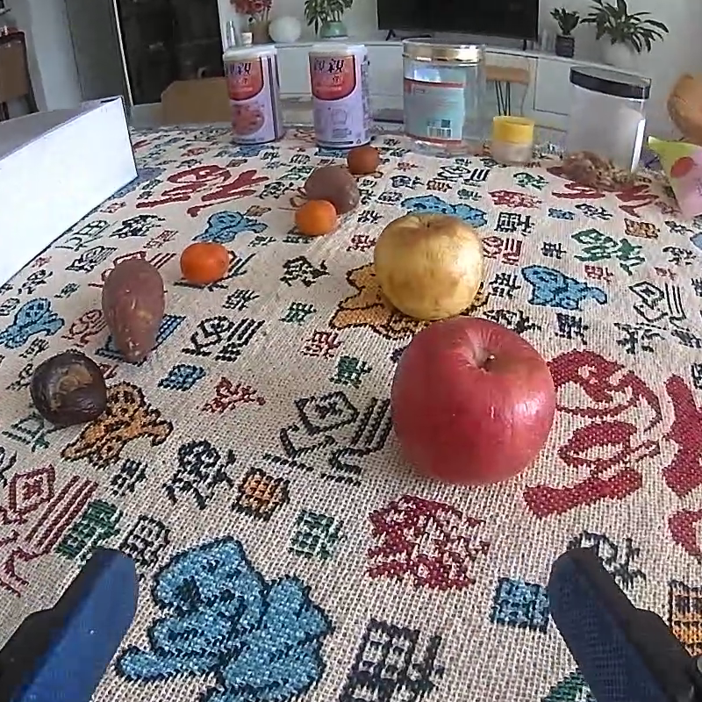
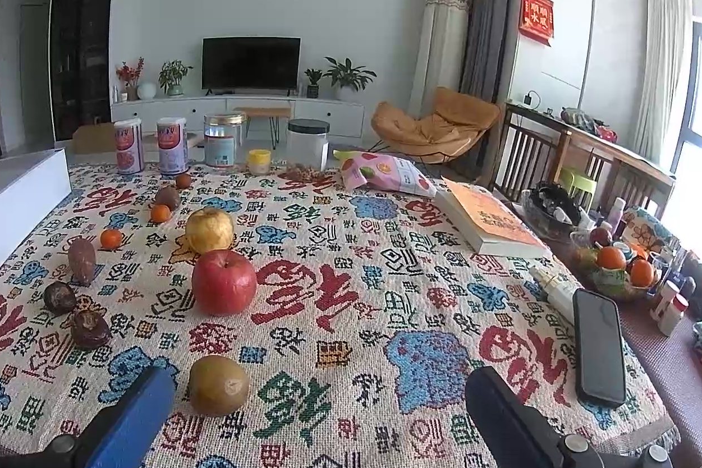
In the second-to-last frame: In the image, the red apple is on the right.
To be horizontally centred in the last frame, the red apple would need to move right.
